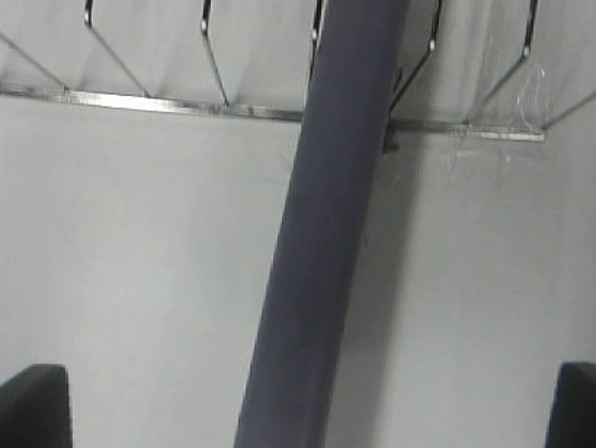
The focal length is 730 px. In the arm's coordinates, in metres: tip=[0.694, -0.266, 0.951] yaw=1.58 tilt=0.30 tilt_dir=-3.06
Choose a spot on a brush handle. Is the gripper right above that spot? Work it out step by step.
Brush handle: pixel (324, 252)
Going straight down, the gripper lands at: (308, 298)
Offset right in the image ≈ 0.005 m
Offset up in the image ≈ 0.014 m
Image right, in the arm's axes = (cos(yaw), sin(yaw)) = (cos(1.58), sin(1.58)) = (-0.009, 1.000)
Image up, in the arm's axes = (-sin(yaw), cos(yaw)) = (-1.000, -0.009)
Move = offset right × image right + offset up × image up = 0.005 × (-0.009, 1.000) + 0.014 × (-1.000, -0.009) = (-0.014, 0.005) m
New position = tip + move = (0.694, -0.266) + (-0.014, 0.005) = (0.680, -0.261) m
Length of the move = √((-0.014)² + 0.005²) = 0.015 m
Lined up (within 0.02 m)? 0.015 < 0.02, so yes
